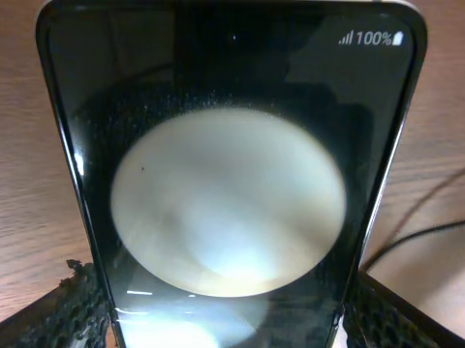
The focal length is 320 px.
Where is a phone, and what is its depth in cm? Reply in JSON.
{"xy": [230, 101], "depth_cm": 6.5}
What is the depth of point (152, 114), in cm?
6.6
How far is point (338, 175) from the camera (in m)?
0.073
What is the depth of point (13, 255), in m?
0.184
